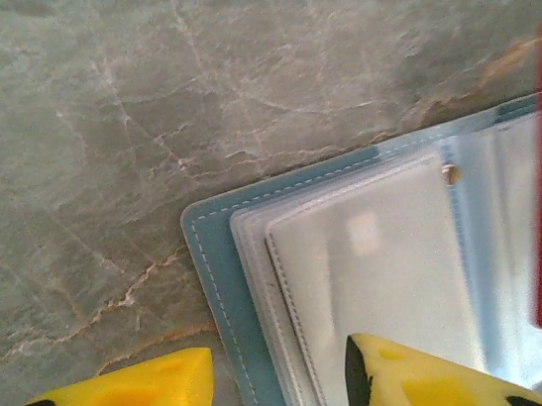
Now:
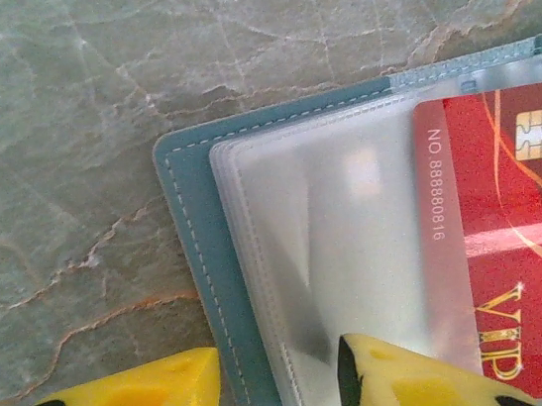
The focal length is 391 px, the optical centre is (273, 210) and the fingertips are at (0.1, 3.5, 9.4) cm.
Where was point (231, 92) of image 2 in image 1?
[249, 156]
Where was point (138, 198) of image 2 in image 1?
[169, 246]
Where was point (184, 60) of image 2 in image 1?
[211, 131]
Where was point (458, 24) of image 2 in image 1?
[439, 95]
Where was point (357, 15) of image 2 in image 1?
[355, 90]
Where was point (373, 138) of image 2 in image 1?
[370, 201]
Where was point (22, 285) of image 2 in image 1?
[67, 322]
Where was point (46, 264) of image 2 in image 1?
[88, 304]
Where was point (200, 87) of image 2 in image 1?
[224, 152]
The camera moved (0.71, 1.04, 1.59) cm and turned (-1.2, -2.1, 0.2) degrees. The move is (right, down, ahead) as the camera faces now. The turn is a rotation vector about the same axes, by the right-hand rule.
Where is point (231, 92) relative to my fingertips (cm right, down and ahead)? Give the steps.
Same point in image 1: (249, 156)
Lens distortion: small
With the camera's turn undone = (249, 156) rotated by (1.2, 2.1, -0.2) degrees = (263, 148)
Shift in y = 148 - 92 = 56 px
Pixels from centre = 148 - 210 = -62 px
Depth = (focal length × move down - pixels from centre × move ahead) / shift = (391 × 1.04 - (-62) × 1.59) / 56 = (406.64 - (-98.58)) / 56 = 505.22 / 56 = 9.0 cm
Right of the camera = (x - centre x) × depth / focal length = (231 - 273) × 9.0 / 391 = -1.0 cm
Down from the camera = (y - centre y) × depth / focal length = (92 - 210) × 9.0 / 391 = -2.7 cm
Offset = (right, down, depth) - fingertips = (-1.0, -2.7, 9.0) - (0.1, 3.5, 9.4) = (-1.1, -6.2, -0.4) cm
Would the fingertips close on that exact spot? no
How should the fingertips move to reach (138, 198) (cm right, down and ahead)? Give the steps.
Same point in image 1: (169, 246)
Lens distortion: small
With the camera's turn undone = (169, 246) rotated by (1.2, 2.1, -0.2) degrees = (184, 238)
Shift in x = 184 - 138 = 46 px
Pixels from centre = 184 - 273 = -89 px
Depth = (focal length × move right - pixels from centre × move ahead) / shift = (391 × 0.71 - (-89) × 1.59) / 46 = (277.61 - (-141.51)) / 46 = 419.12 / 46 = 9.1 cm
Right of the camera = (x - centre x) × depth / focal length = (138 - 273) × 9.1 / 391 = -3.1 cm
Down from the camera = (y - centre y) × depth / focal length = (198 - 210) × 9.1 / 391 = -0.3 cm
Offset = (right, down, depth) - fingertips = (-3.1, -0.3, 9.1) - (0.1, 3.5, 9.4) = (-3.2, -3.8, -0.3) cm
Would the fingertips close on that exact spot? no
